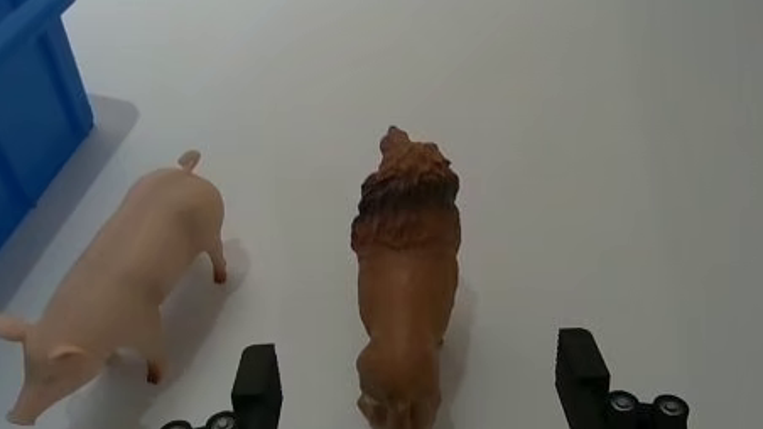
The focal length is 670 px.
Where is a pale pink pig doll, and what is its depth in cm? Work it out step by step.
Pixel: (103, 308)
Edges: (15, 402), (224, 212)
Apparent span = sqrt((224 - 15)**2 + (402 - 212)**2) = 282 px
Actual span ~ 8.4 cm
Depth = focal length * actual span / apparent span = 670 * 8.4 / 282 = 20.0 cm
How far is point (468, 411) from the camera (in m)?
0.217
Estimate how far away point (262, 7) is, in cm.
40.3
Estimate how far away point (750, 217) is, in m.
0.285
